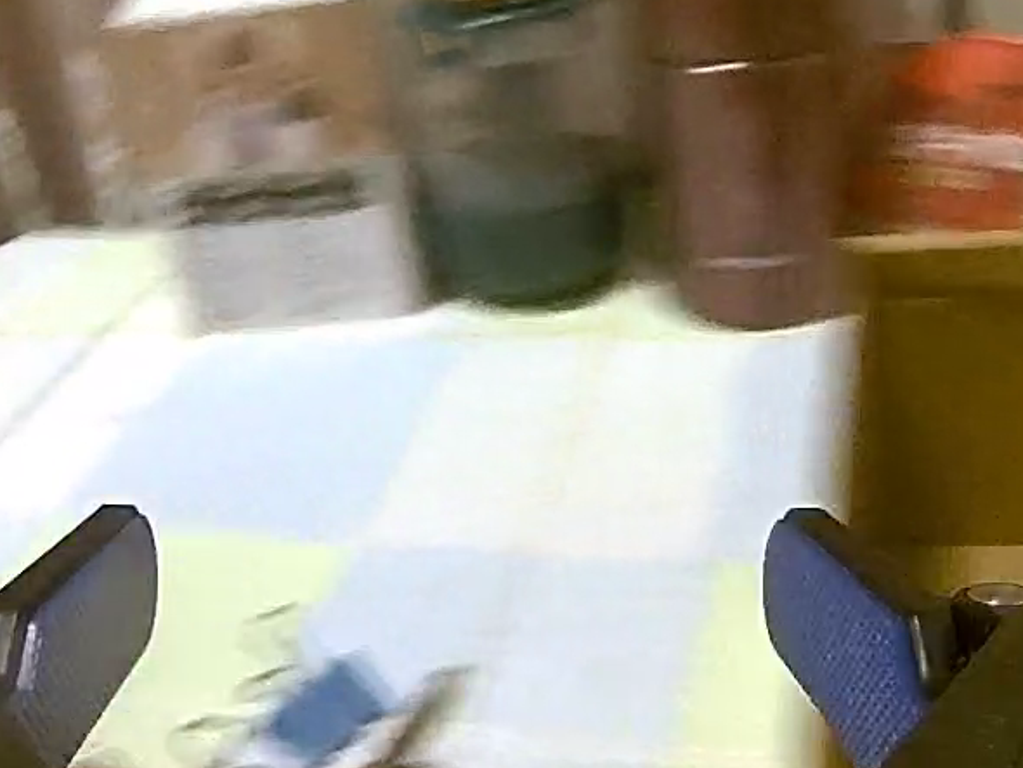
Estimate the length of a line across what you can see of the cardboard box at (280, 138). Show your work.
Physical size: about 14.2 cm
Endpoints: (127, 153), (396, 127)
Size in the image = sqrt((396 - 127)^2 + (153 - 127)^2) = 270 px
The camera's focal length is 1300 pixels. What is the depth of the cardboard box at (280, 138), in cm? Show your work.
Distance from the camera = focal length * physical size / size in the image = 1300 * 14.2 / 270 = 68.4 cm
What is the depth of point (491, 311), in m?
0.685
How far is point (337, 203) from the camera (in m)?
0.668
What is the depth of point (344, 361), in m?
0.658
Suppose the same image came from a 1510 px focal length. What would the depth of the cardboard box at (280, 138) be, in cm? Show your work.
Distance from the camera = focal length * physical size / size in the image = 1510 * 14.2 / 270 = 79.4 cm
